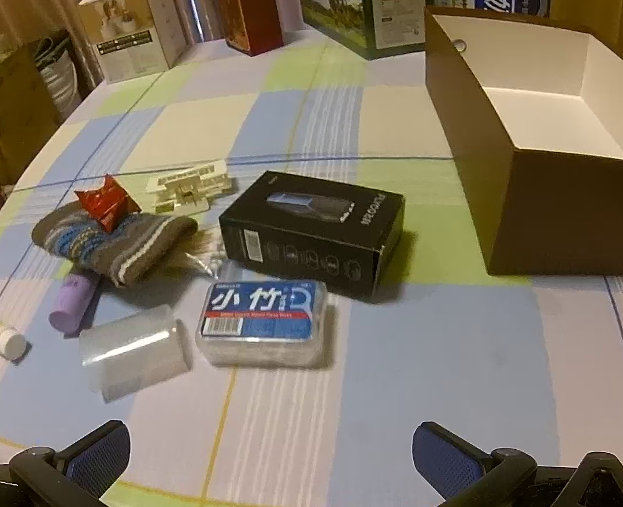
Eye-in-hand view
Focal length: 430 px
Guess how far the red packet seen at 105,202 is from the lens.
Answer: Its depth is about 346 millimetres.
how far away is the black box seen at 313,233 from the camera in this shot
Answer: I'd say 303 millimetres.
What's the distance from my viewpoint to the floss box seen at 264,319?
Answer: About 280 millimetres.
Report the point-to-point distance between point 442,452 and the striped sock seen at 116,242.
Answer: It comes to 300 millimetres.
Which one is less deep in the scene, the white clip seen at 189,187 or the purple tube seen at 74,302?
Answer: I'd say the purple tube.
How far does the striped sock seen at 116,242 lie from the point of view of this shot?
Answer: Somewhere near 326 millimetres.
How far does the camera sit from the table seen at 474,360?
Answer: Around 275 millimetres.
